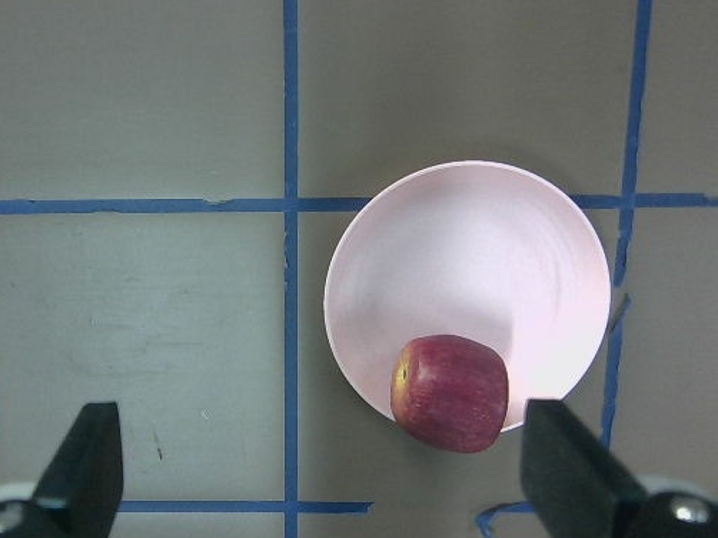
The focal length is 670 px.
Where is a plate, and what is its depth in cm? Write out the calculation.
Position in the image: (489, 259)
Edges: (326, 278), (609, 307)
Span in the image = √((609 − 326)² + (307 − 278)²) = 284 px
Actual span ≈ 19.7 cm
Depth = focal length × actual span ÷ span in the image = 670 × 19.7 ÷ 284 = 46.5 cm
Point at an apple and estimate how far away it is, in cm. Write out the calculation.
Position in the image: (452, 394)
Edges: (392, 378), (506, 407)
Span in the image = √((506 − 392)² + (407 − 378)²) = 118 px
Actual span ≈ 7.5 cm
Depth = focal length × actual span ÷ span in the image = 670 × 7.5 ÷ 118 = 42.6 cm
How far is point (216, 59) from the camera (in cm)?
46.5
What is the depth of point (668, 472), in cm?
51.1
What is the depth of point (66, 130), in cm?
47.6
